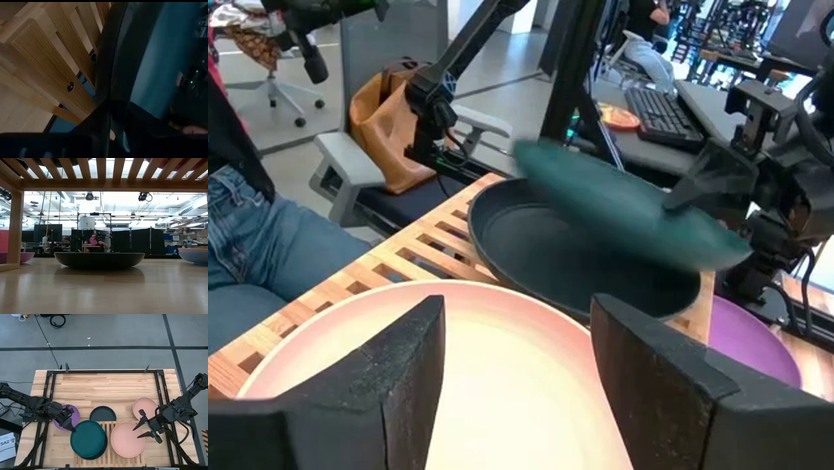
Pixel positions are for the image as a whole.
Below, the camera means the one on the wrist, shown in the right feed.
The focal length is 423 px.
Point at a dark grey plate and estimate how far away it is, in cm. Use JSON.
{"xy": [571, 255], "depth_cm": 35.1}
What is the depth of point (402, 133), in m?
1.07
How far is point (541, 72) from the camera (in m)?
3.65
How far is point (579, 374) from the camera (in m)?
0.23
